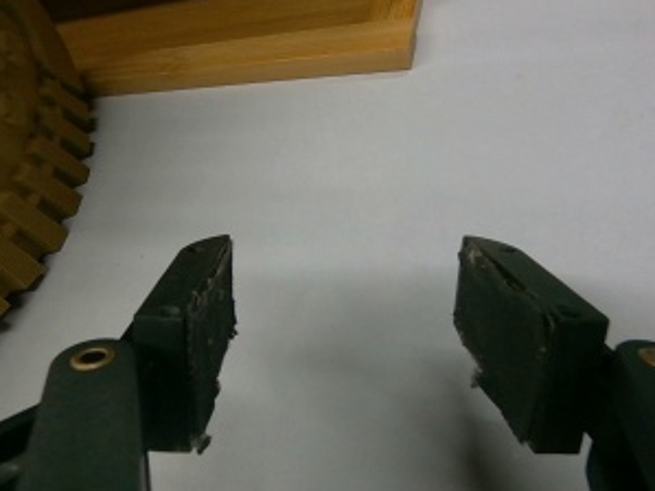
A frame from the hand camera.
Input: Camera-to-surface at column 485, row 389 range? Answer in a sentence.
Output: From the look of it, the surface at column 485, row 389 is 3.4 inches from the camera.
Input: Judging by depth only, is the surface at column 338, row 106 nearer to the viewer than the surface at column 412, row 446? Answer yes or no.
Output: No.
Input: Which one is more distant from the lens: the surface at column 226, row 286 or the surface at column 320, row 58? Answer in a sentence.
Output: Between the surface at column 320, row 58 and the surface at column 226, row 286, the one that lies farther from the camera is the surface at column 320, row 58.
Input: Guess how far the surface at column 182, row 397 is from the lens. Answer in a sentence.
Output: In this image, the depth of the surface at column 182, row 397 is roughly 2.9 inches.
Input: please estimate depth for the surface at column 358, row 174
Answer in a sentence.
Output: From the viewpoint of this photo, the surface at column 358, row 174 is 6.4 inches away.
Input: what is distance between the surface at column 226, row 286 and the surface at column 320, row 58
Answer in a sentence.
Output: The surface at column 226, row 286 and the surface at column 320, row 58 are 5.0 inches apart.
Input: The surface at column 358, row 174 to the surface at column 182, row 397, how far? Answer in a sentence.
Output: Going straight from the surface at column 358, row 174 to the surface at column 182, row 397 covers 4.2 inches.
